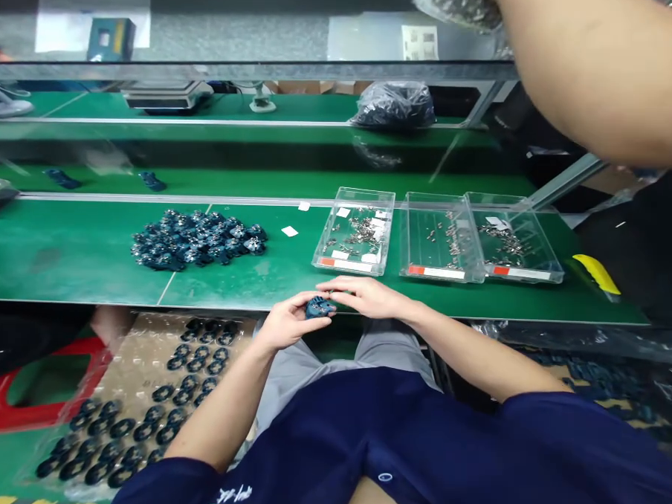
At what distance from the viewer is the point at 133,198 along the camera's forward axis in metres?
0.72

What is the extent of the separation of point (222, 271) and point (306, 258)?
206mm

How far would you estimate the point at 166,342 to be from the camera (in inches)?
29.64

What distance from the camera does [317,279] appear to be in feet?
1.76

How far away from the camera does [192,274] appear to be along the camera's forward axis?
1.746 ft

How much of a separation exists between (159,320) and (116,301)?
403mm

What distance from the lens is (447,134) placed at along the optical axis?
1054mm

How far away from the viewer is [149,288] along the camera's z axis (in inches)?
19.88

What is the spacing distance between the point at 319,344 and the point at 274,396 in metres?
0.62

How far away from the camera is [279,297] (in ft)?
1.65

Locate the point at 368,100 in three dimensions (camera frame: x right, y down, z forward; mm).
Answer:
(123, -767, 911)

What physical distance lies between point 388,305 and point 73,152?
7.779 feet

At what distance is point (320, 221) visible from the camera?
0.66 meters

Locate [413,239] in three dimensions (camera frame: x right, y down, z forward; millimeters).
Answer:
(203, -45, 634)

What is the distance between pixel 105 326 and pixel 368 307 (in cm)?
104.7

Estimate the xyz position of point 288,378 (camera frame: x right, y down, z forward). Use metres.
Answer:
(-0.106, 0.370, 0.506)

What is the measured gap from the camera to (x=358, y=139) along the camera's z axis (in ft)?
3.53
